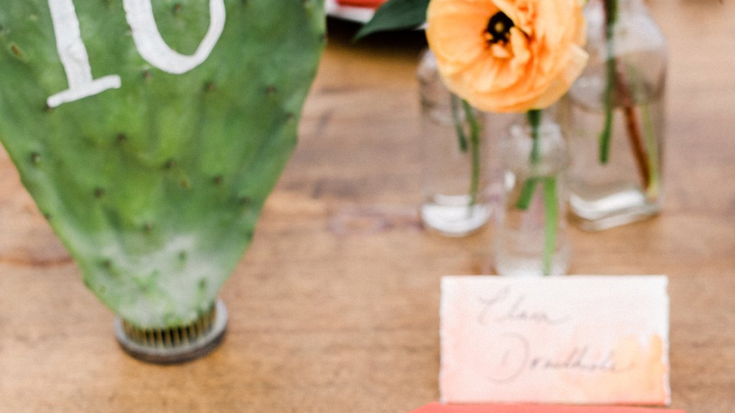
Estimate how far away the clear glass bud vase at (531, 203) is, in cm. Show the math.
Opposite edges: (531, 111), (531, 276)
Physical size ≈ 12.2 cm
Size in the image = 276 - 111 = 165 px
Focal length ≈ 1260 px
Distance from the camera = focal length · physical size / size in the image = 1260 · 12.2 / 165 = 93.2 cm
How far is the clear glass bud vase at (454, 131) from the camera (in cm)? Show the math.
Opposite edges: (430, 51), (437, 231)
Physical size ≈ 14.7 cm
Size in the image = √((437 - 430)² + (231 - 51)²) = 180 px
Distance from the camera = focal length · physical size / size in the image = 1260 · 14.7 / 180 = 102.9 cm
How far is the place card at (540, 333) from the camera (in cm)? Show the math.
Opposite edges: (440, 340), (669, 340)
Physical size ≈ 15.6 cm
Size in the image = 669 - 440 = 229 px
Distance from the camera = focal length · physical size / size in the image = 1260 · 15.6 / 229 = 85.8 cm
